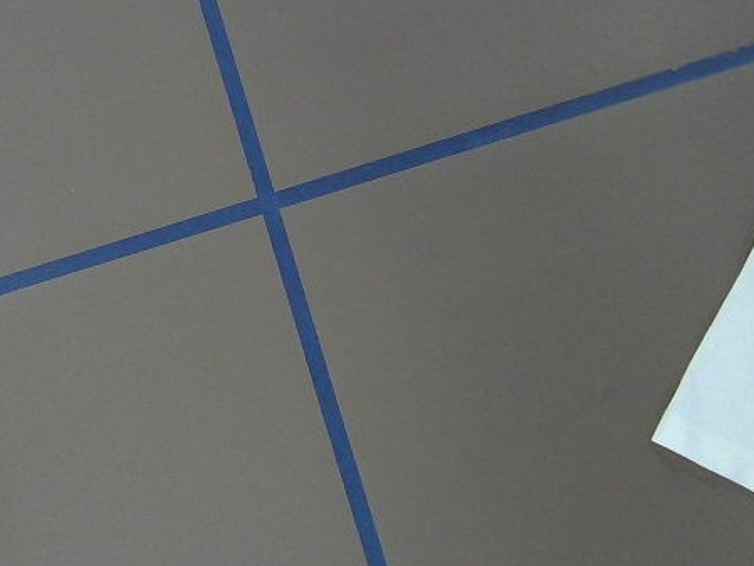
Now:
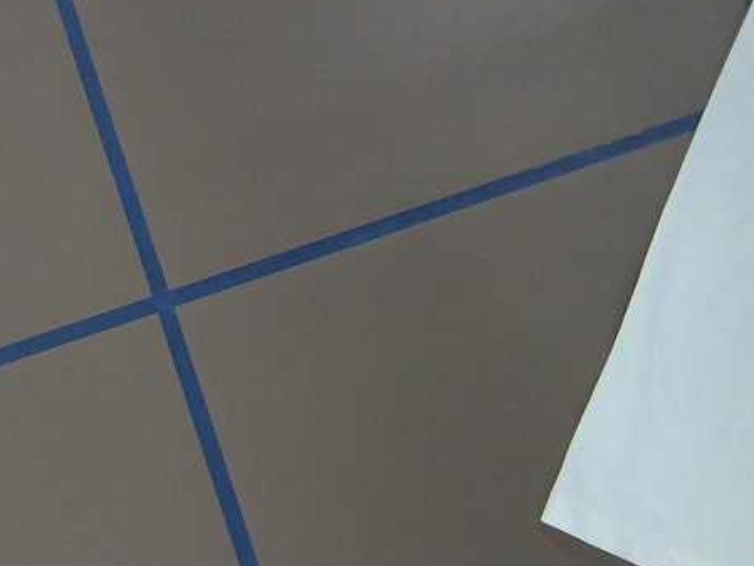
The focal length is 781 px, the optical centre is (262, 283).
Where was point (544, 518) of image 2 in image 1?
[656, 438]
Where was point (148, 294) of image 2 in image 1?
[254, 195]
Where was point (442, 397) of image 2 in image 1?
[554, 310]
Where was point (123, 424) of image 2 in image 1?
[226, 323]
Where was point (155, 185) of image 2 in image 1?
[263, 83]
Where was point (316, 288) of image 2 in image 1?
[427, 193]
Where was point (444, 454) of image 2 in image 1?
[553, 368]
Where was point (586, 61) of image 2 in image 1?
out of view
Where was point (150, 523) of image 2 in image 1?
[251, 421]
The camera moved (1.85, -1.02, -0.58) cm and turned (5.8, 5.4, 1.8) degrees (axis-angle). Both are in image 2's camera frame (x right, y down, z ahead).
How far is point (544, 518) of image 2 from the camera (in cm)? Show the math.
Match in image 1: (656, 438)
Lens distortion: small
Without the rotation = (656, 438) rotated by (-5.8, -5.4, -1.8) degrees = (581, 502)
Shift in x = 581 - 544 = 37 px
Pixels from centre = 581 - 262 = 319 px
Depth = (focal length × move right - pixels from centre × move ahead) / shift = (781 × 1.85 - 319 × (-0.58)) / 37 = (1444.85 - (-185.02)) / 37 = 1629.87 / 37 = 44.1 cm
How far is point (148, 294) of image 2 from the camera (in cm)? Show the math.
Match in image 1: (254, 195)
Lens distortion: small
Without the rotation = (254, 195) rotated by (-5.8, -5.4, -1.8) degrees = (179, 276)
Shift in x = 179 - 148 = 31 px
Pixels from centre = 179 - 262 = -83 px
Depth = (focal length × move right - pixels from centre × move ahead) / shift = (781 × 1.85 - (-83) × (-0.58)) / 31 = (1444.85 - 48.14) / 31 = 1396.71 / 31 = 45.1 cm
